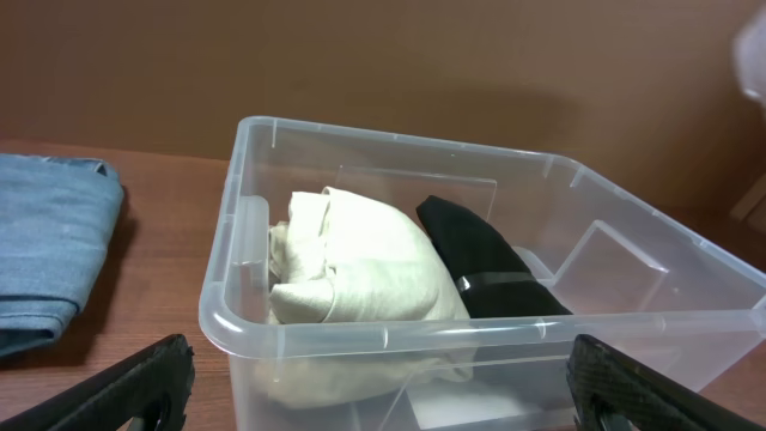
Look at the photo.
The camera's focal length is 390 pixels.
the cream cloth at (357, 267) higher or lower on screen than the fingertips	higher
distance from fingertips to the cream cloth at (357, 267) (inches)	7.0
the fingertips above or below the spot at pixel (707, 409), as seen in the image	above
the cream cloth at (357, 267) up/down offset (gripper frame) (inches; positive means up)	-3.1
